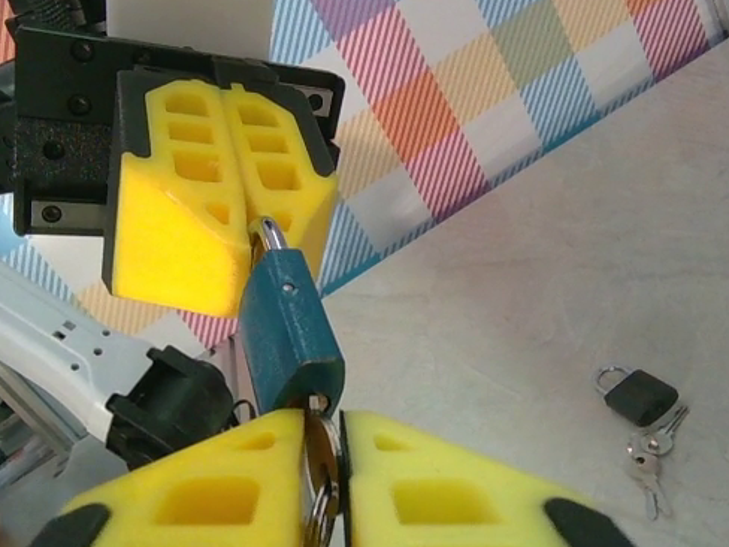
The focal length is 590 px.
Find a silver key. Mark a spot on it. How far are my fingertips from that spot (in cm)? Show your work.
Where the fingertips would meet: at (325, 440), depth ~ 9.3 cm
Silver key: at (643, 467), depth ~ 33.0 cm
Ahead = object depth - fingertip depth = 33.0 - 9.3 = 23.7 cm
Right of the fingertips ~ 18.5 cm
Down from the fingertips ~ 10.6 cm
Distance = sqrt(ahead**2 + right**2 + down**2) = sqrt(23.7**2 + 18.5**2 + 10.6**2) = 31.9 cm
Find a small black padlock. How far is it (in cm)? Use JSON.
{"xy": [640, 396], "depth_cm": 35.7}
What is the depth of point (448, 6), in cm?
70.7
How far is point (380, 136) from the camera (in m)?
0.736
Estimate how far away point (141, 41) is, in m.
0.170
